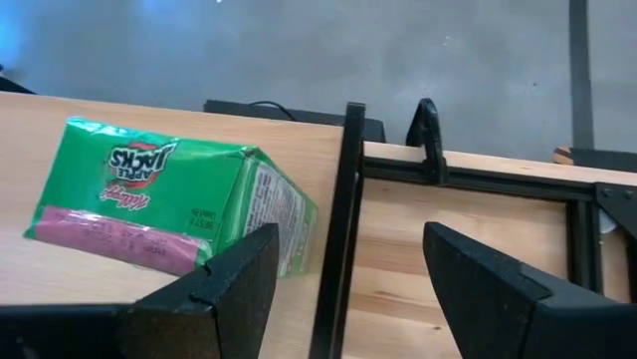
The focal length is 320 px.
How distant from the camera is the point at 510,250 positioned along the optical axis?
0.335 meters

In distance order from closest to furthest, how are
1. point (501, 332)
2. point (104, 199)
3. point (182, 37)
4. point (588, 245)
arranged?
point (501, 332) → point (104, 199) → point (588, 245) → point (182, 37)

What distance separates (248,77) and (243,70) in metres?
0.045

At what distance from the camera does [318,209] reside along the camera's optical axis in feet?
0.699

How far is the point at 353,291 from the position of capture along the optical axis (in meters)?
0.338

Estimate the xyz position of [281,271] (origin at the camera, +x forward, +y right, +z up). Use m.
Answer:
(0.146, -0.020, -0.041)

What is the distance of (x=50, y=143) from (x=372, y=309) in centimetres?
32.0

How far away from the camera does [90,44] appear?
1593 mm

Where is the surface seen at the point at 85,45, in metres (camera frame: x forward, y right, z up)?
(1.595, -1.201, 0.671)

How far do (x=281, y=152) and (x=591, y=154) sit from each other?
4.608 feet

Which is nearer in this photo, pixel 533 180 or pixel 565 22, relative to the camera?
pixel 533 180

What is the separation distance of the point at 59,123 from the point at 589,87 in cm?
166.6

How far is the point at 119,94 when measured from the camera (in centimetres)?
149.5

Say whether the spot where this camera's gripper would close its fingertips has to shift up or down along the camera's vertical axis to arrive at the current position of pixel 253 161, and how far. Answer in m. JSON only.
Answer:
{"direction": "up", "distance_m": 0.025}

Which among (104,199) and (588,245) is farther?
(588,245)

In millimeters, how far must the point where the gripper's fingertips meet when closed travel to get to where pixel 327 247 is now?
70

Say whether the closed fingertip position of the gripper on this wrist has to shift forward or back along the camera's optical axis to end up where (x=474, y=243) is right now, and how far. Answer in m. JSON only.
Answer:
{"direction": "back", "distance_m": 0.023}

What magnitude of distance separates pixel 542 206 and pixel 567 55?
1.364m

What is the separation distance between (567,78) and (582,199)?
1292mm

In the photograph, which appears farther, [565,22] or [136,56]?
[136,56]

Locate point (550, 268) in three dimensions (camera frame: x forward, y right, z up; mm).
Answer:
(326, 230, -90)

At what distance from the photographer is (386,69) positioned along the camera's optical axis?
138.4cm

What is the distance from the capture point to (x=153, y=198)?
96mm

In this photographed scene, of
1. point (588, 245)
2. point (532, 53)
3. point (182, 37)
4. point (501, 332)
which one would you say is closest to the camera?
point (501, 332)

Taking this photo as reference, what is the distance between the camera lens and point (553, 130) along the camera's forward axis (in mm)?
1248

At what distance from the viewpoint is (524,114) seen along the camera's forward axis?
1.276 meters

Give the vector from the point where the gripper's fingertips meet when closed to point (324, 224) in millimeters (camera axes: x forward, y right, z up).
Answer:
(102, -11, -11)
